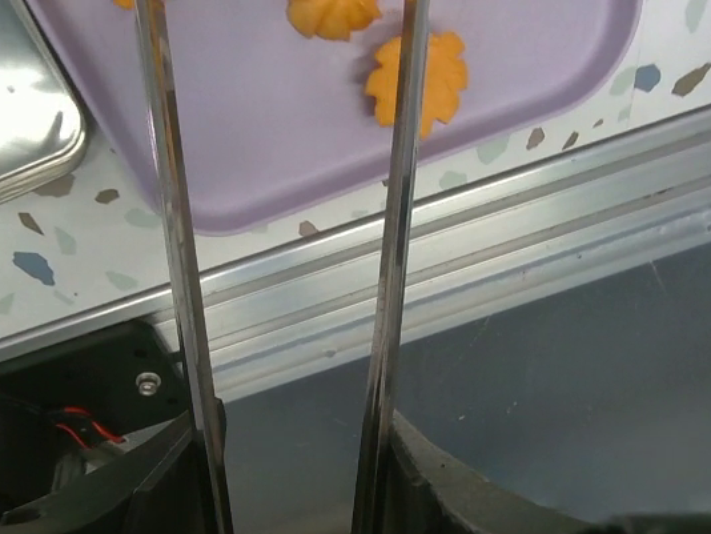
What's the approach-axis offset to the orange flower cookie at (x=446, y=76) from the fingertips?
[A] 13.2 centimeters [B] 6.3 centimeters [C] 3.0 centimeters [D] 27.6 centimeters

[A] 13.2 centimeters

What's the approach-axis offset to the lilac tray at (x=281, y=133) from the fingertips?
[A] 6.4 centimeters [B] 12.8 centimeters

[B] 12.8 centimeters

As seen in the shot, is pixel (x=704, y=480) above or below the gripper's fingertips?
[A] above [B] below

[B] below

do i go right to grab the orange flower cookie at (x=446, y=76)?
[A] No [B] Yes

[B] Yes

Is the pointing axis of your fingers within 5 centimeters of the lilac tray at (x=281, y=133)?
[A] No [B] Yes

[B] Yes

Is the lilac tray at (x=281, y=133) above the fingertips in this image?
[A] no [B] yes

[B] yes

